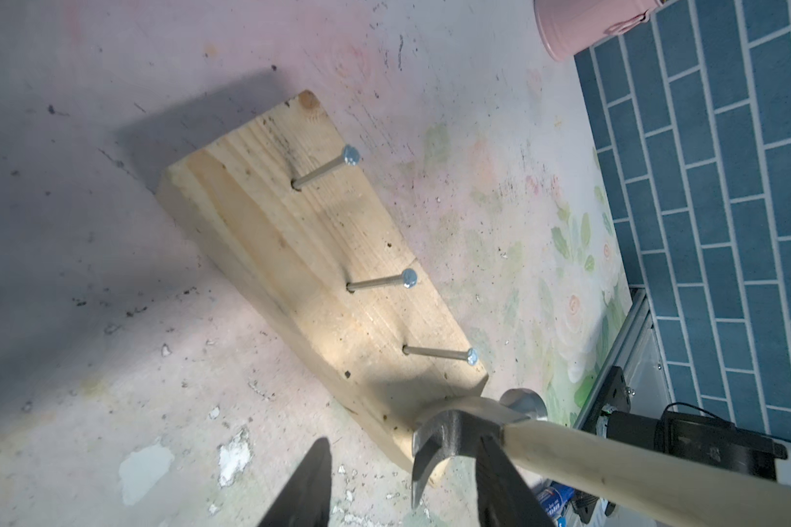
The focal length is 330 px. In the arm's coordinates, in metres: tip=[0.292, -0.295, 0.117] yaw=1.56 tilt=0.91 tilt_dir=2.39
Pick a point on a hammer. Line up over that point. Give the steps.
Hammer: at (457, 426)
Where the gripper would land: (274, 383)
Gap right in the image ≈ 0.072 m
Gap up in the image ≈ -0.020 m
Image right, in the arm's axes = (cos(yaw), sin(yaw)) = (cos(1.56), sin(1.56)) = (0.011, 1.000)
Image up, in the arm's axes = (-sin(yaw), cos(yaw)) = (-1.000, 0.011)
Move = gap right * image right + gap up * image up = 0.072 * (0.011, 1.000) + (-0.020) * (-1.000, 0.011) = (0.021, 0.072) m
New position = tip + move = (0.292, -0.295) + (0.021, 0.072) = (0.313, -0.223) m
Distance to move = sqrt(0.021^2 + 0.072^2) = 0.075 m
Lined up before moving (within 0.02 m)? 0.075 >= 0.02, so no
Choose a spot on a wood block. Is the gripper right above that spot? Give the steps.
Wood block: at (300, 257)
Where the gripper would land: (274, 383)
Gap right in the image ≈ -0.006 m (as if seen from straight overhead; perspective puts the point's pixel right of the landing spot)
Gap up in the image ≈ 0.058 m
Image right, in the arm's axes = (cos(yaw), sin(yaw)) = (cos(1.56), sin(1.56)) = (0.011, 1.000)
Image up, in the arm's axes = (-sin(yaw), cos(yaw)) = (-1.000, 0.011)
Move = gap right * image right + gap up * image up = -0.006 * (0.011, 1.000) + 0.058 * (-1.000, 0.011) = (-0.058, -0.005) m
New position = tip + move = (0.292, -0.295) + (-0.058, -0.005) = (0.234, -0.300) m
Distance to move = sqrt((-0.058)^2 + (-0.005)^2) = 0.058 m
Lined up (within 0.02 m)? 0.058 >= 0.02, so no
